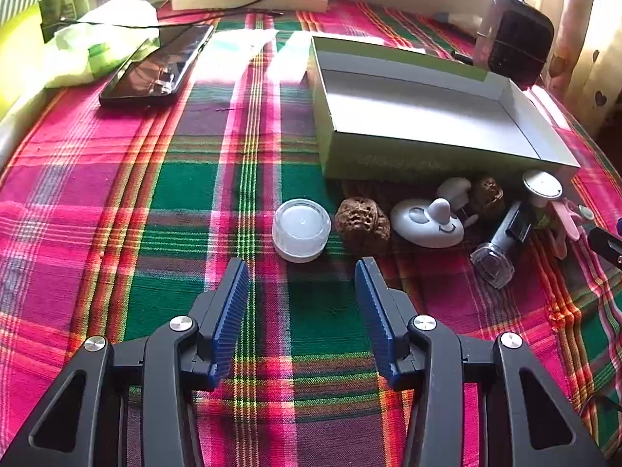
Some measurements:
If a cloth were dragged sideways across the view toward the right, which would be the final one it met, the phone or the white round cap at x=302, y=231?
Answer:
the white round cap
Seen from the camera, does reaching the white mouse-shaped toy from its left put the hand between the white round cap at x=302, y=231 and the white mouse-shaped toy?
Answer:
yes
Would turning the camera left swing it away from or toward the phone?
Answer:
toward
